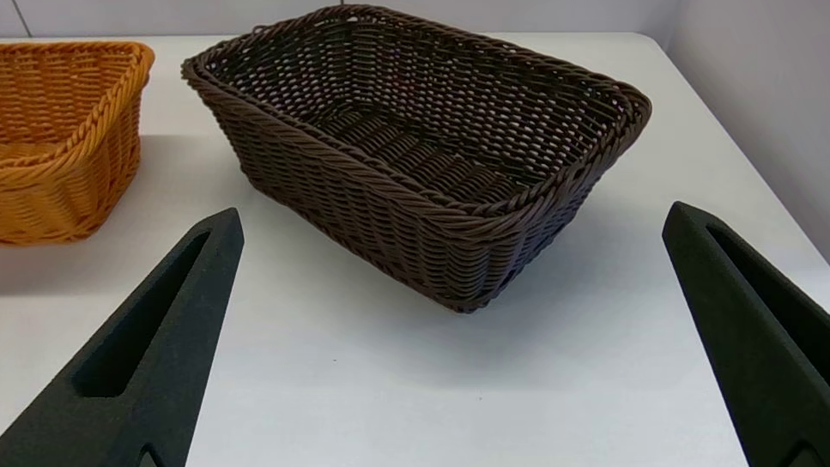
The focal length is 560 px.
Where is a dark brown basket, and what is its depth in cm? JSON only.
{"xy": [436, 138], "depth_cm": 54.3}
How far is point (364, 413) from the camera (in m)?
0.339
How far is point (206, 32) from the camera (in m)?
0.763
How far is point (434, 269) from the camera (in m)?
0.374
